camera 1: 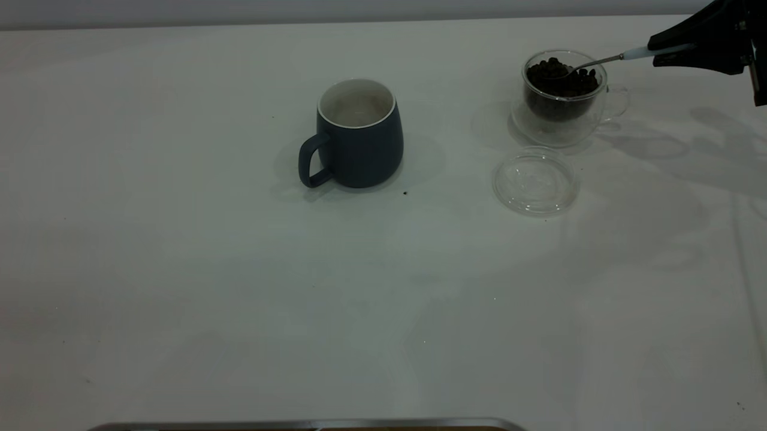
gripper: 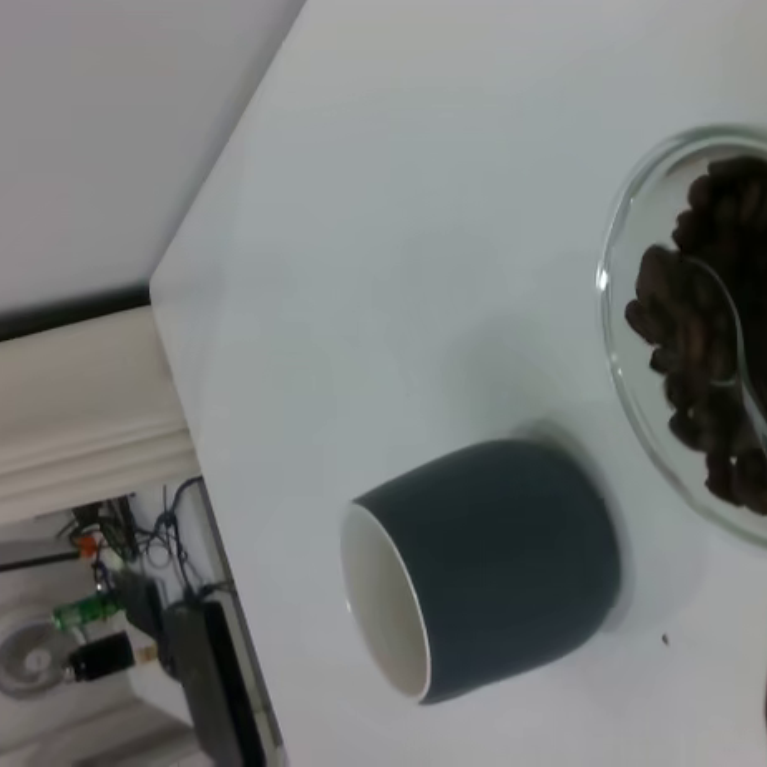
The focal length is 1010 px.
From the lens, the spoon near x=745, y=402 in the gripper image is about 21.4 cm away.
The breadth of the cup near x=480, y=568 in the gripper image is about 11.1 cm.
